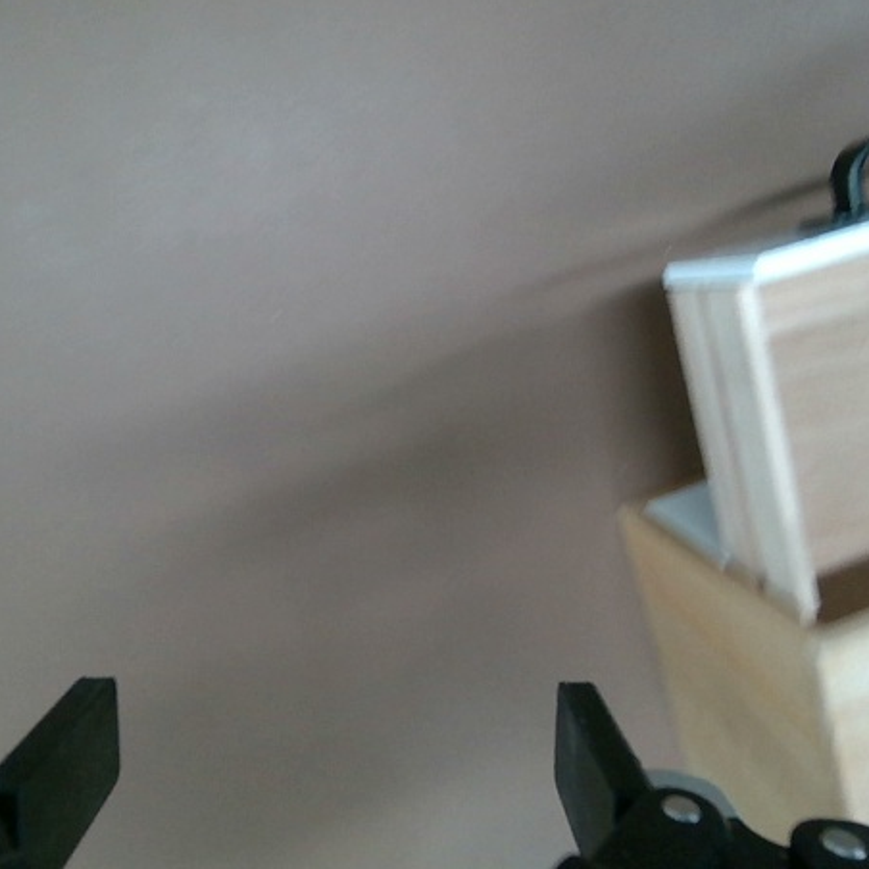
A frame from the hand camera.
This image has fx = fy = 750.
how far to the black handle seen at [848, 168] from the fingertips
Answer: Approx. 431 millimetres.
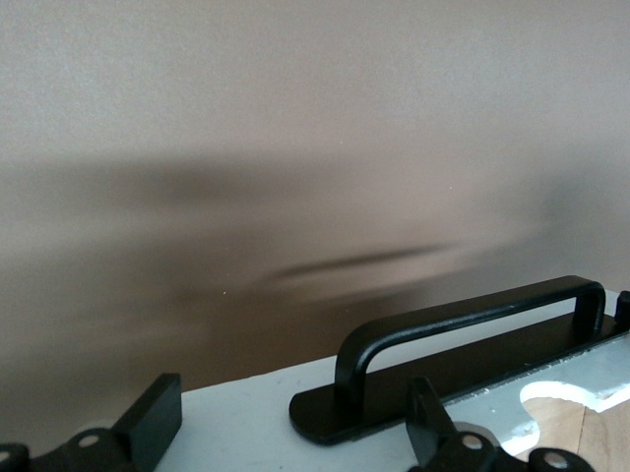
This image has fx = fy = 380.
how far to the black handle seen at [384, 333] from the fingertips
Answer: Approx. 45 millimetres.
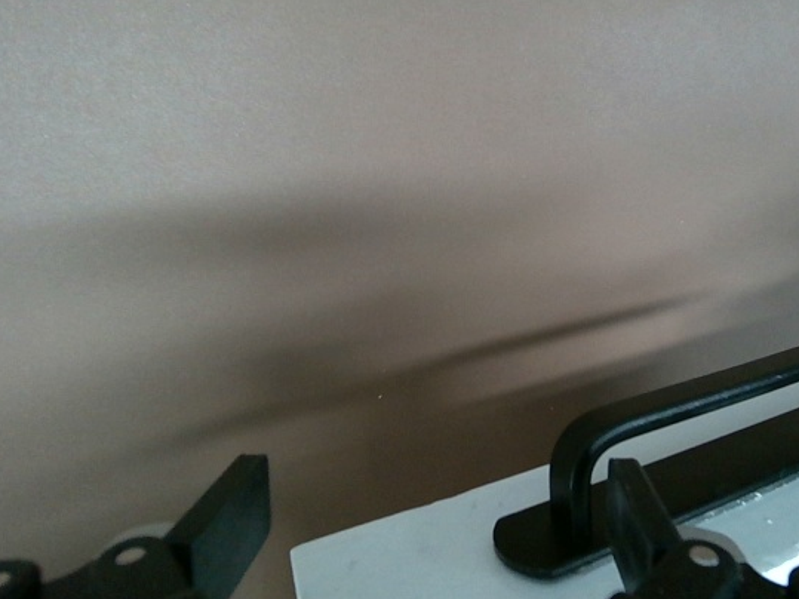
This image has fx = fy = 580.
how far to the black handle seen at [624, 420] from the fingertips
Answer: Approx. 60 millimetres.
